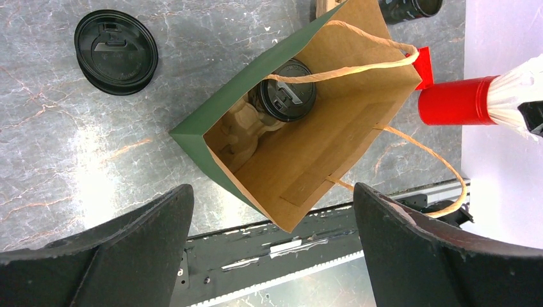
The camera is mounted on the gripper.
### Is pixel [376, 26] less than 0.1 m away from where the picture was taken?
no

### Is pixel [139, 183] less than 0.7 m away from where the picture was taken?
yes

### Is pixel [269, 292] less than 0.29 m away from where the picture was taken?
no

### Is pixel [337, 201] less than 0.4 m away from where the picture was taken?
no

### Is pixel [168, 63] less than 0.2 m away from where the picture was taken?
no

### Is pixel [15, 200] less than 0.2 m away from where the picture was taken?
no

